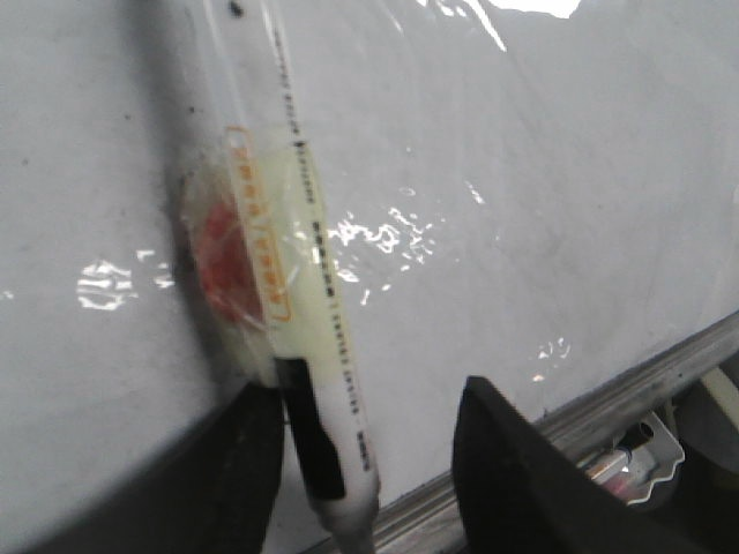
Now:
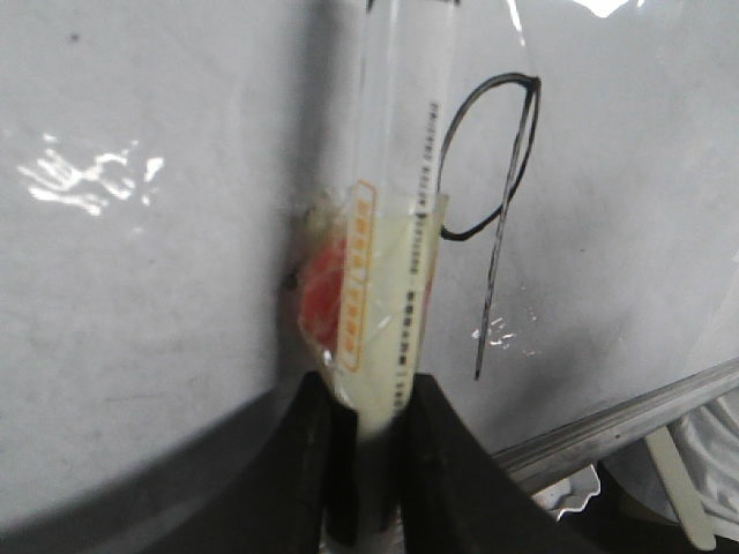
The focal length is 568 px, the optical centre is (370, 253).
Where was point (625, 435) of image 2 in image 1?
[688, 373]
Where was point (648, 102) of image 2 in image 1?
[620, 66]
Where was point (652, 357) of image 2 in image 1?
[693, 296]
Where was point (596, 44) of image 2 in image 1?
[562, 28]
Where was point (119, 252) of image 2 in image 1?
hidden
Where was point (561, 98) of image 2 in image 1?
[545, 78]
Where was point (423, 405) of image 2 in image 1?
on the gripper
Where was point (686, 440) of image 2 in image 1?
out of view
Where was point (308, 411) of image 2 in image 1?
on the gripper
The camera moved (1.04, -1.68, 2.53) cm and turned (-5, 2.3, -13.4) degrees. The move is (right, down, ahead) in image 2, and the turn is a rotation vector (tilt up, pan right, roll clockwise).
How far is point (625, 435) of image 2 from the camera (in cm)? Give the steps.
Match in image 1: (688, 373)
Lens distortion: small
Without the rotation = (688, 373) rotated by (5, -2.3, 13.4) degrees = (624, 385)
Shift in y = 385 - 435 = -50 px
Pixels from centre = 385 - 253 = 132 px
Depth = (focal length × move down - pixels from centre × move ahead) / shift = (568 × (-1.68) - 132 × 2.53) / (-50) = (-954.24 - 333.96) / (-50) = -1288.2 / (-50) = 25.8 cm
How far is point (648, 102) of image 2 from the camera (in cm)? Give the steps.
Match in image 1: (620, 66)
Lens distortion: small
Without the rotation = (620, 66) rotated by (5, -2.3, 13.4) degrees = (642, 76)
Shift in y = 76 - 102 = -26 px
Pixels from centre = 76 - 253 = -177 px
Depth = (focal length × move down - pixels from centre × move ahead) / shift = (568 × (-1.68) - (-177) × 2.53) / (-26) = (-954.24 - (-447.81)) / (-26) = -506.43 / (-26) = 19.5 cm
